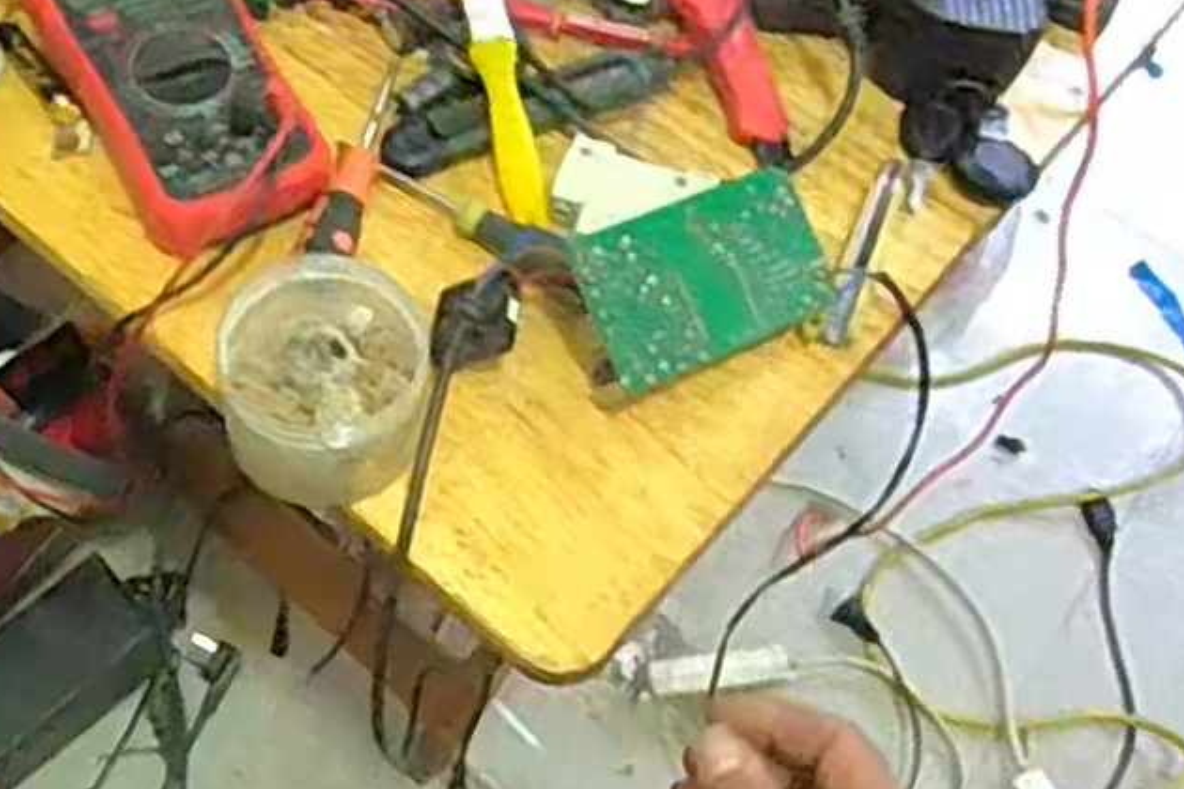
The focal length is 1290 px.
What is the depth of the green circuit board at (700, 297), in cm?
57.8
